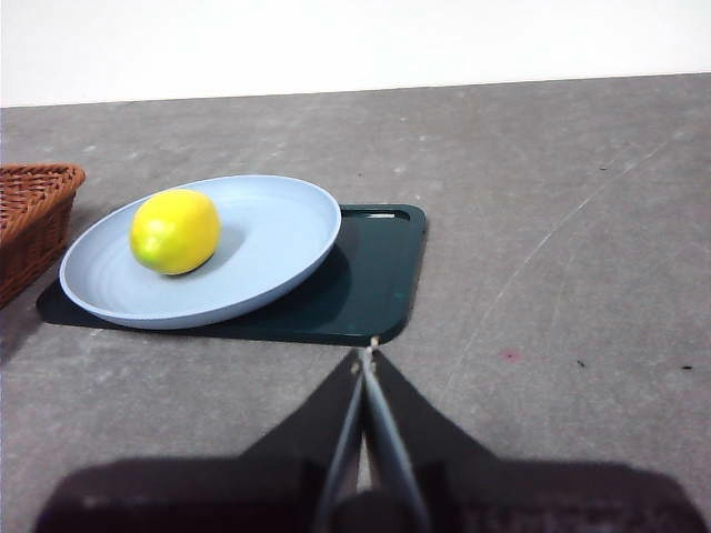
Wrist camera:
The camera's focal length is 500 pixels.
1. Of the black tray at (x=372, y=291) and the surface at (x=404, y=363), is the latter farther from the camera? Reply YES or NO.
NO
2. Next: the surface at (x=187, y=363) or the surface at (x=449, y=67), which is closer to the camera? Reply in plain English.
Comparing how far the surface at (x=187, y=363) and the surface at (x=449, y=67) are from the camera, the nearer is the surface at (x=187, y=363).
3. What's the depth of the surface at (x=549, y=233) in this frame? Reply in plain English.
The surface at (x=549, y=233) sits 381mm from the camera.
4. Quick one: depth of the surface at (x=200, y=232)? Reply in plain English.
Judging by eye, the surface at (x=200, y=232) is 350mm from the camera.
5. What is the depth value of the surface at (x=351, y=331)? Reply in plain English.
The distance between the lens and the surface at (x=351, y=331) is 305mm.
